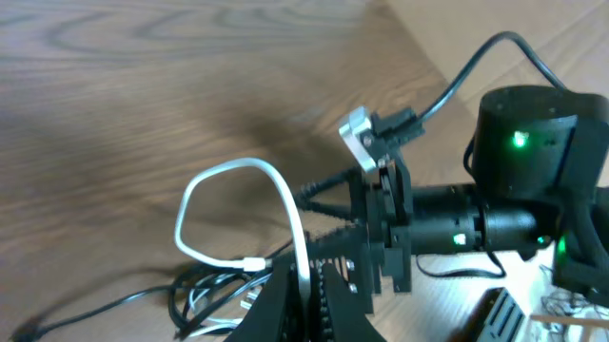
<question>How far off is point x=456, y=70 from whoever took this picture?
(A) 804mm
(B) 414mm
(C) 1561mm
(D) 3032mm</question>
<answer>A</answer>
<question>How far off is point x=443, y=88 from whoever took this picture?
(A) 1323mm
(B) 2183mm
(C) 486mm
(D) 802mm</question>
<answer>D</answer>
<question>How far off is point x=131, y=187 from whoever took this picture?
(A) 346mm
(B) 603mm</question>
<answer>A</answer>
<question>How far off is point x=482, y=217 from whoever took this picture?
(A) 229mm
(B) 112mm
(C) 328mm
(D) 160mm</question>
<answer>A</answer>
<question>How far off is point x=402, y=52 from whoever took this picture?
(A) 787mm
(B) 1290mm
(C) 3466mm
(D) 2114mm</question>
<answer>A</answer>
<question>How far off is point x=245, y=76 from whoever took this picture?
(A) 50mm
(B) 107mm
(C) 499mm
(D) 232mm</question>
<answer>C</answer>
